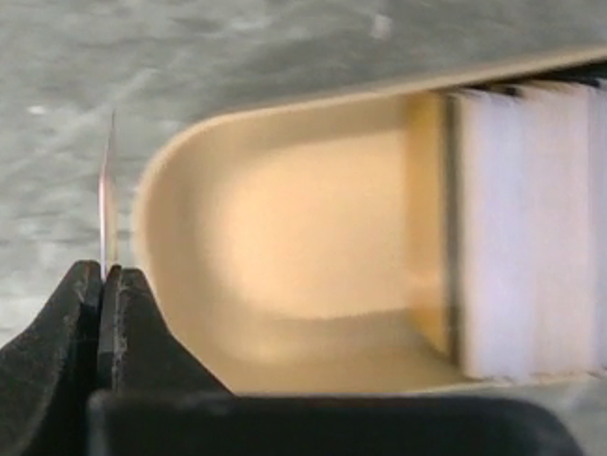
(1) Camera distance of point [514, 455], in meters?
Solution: 0.035
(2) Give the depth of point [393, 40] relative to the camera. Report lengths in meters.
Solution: 0.295
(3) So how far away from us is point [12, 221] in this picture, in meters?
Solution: 0.305
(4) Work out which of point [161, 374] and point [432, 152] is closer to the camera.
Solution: point [161, 374]
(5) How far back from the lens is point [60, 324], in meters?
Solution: 0.106
